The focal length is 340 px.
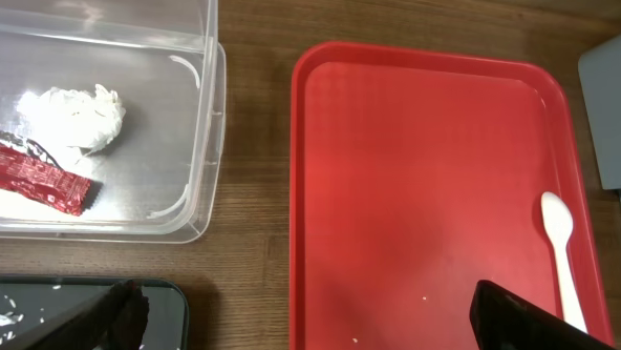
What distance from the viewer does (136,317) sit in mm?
91

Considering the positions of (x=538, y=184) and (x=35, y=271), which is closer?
(x=35, y=271)

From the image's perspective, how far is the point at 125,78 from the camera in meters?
0.306

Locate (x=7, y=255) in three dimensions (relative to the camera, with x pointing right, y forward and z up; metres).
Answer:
(-0.233, 0.258, -0.062)

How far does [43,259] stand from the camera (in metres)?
0.262

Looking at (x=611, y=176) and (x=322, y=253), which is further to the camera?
(x=611, y=176)

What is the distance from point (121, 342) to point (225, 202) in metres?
0.216

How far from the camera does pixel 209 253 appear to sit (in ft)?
0.935

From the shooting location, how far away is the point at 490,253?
32.7 cm

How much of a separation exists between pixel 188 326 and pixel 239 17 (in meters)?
0.291

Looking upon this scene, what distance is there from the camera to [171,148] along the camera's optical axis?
11.72 inches

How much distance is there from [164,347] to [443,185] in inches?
11.18

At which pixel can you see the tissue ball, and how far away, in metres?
(72,112), 0.259 metres

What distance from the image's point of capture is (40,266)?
260mm

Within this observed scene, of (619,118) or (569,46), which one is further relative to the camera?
(569,46)

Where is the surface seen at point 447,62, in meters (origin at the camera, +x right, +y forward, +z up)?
(0.146, 0.362, 0.120)

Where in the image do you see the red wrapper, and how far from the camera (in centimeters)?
[30, 176], 25.7 centimeters

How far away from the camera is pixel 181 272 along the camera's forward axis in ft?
0.910

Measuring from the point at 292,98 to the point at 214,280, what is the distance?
174 millimetres

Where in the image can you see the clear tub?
(199, 112)
